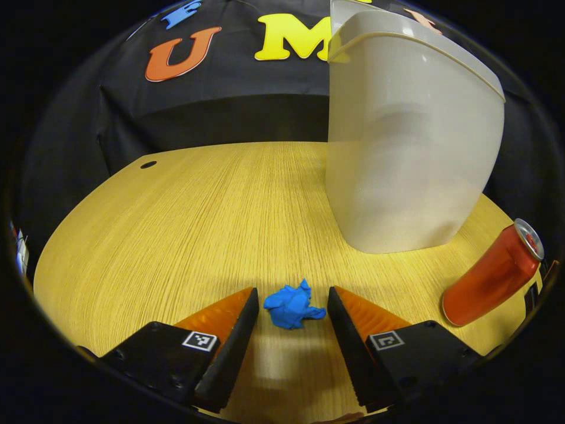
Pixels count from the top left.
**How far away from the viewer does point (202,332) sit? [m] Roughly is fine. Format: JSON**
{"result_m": 0.08}

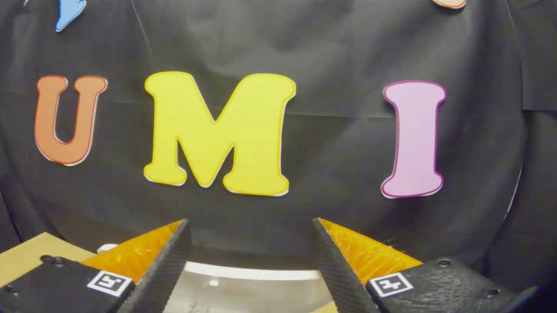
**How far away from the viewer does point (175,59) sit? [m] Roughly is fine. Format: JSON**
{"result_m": 0.50}

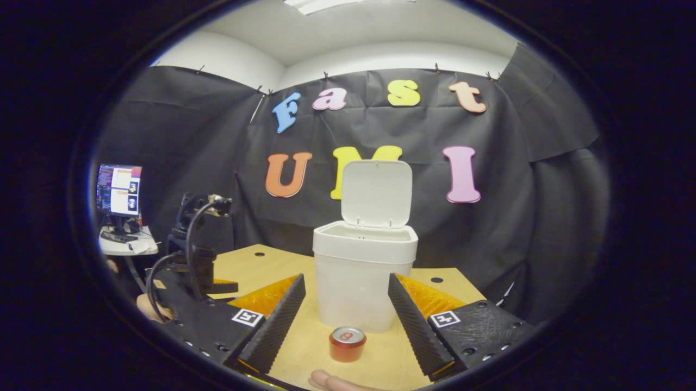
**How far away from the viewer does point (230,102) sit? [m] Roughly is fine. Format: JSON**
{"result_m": 0.86}

